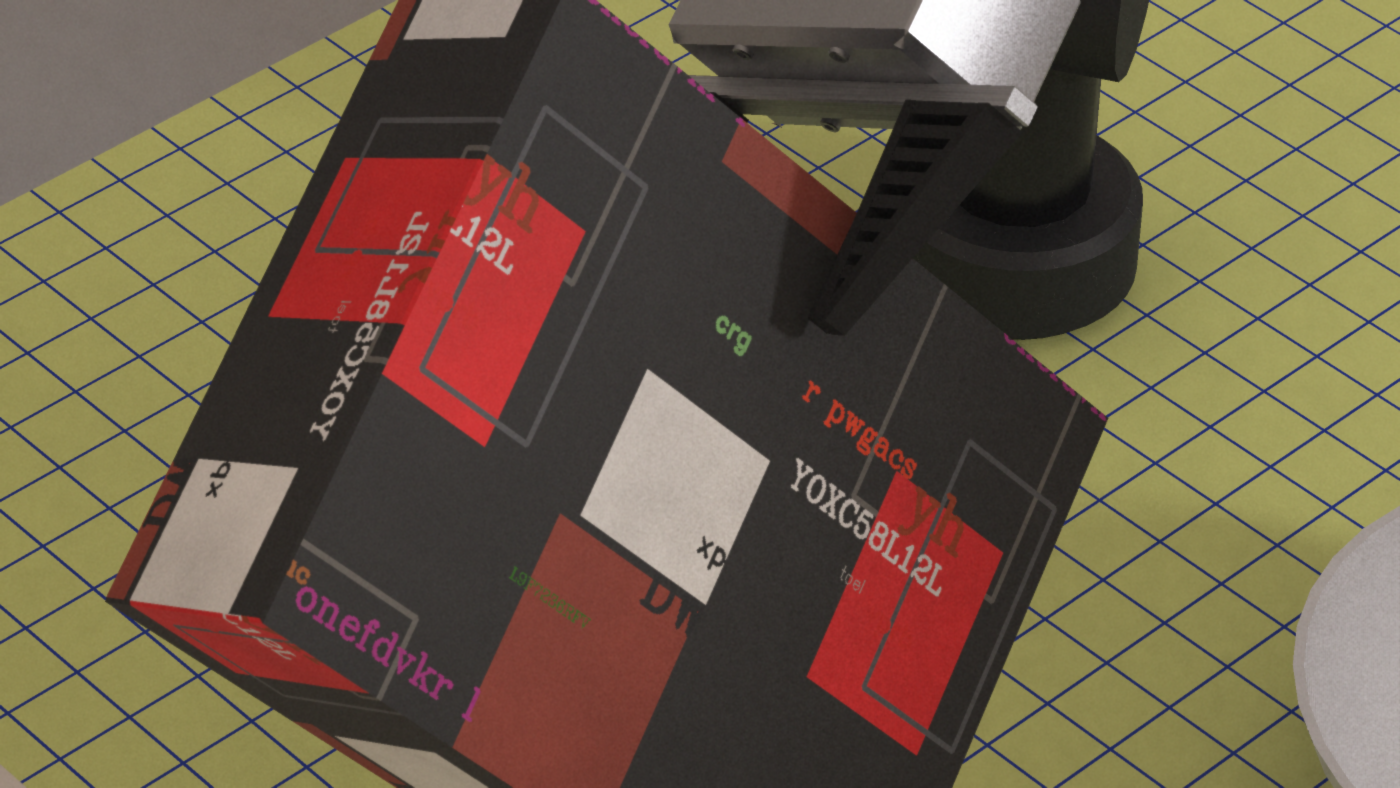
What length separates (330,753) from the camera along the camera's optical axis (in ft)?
4.210

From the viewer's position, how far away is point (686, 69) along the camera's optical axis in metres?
1.523

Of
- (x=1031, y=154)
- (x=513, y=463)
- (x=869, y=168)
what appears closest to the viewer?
(x=513, y=463)

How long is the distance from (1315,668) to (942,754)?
0.689ft

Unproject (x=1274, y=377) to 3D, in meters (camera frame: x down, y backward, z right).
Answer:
(-0.005, -1.408, 0.176)

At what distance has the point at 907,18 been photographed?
102.9 centimetres

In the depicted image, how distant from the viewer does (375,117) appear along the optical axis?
1.009m

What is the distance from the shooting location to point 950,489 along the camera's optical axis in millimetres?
1066

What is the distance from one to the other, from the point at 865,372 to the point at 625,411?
0.235 ft

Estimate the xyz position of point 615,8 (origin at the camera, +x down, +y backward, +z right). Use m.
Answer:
(-0.130, -1.548, -0.029)

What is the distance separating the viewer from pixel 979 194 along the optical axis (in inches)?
55.28

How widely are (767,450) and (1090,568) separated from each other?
0.332m

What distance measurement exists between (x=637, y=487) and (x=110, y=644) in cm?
35.1

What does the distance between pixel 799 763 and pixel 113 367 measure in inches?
16.91

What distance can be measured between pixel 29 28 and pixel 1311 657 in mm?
1523

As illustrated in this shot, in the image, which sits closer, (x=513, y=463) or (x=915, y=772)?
(x=513, y=463)

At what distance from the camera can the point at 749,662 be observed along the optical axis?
1.028m

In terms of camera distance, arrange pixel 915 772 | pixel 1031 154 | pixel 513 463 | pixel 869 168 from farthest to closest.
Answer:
pixel 869 168 → pixel 1031 154 → pixel 915 772 → pixel 513 463

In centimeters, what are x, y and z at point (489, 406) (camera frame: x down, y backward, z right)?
(0.3, -97.6, -4.5)

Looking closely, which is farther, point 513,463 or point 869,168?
point 869,168

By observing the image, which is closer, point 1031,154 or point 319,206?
point 319,206

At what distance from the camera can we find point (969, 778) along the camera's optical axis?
50.32 inches

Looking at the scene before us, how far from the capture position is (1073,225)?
4.618 ft
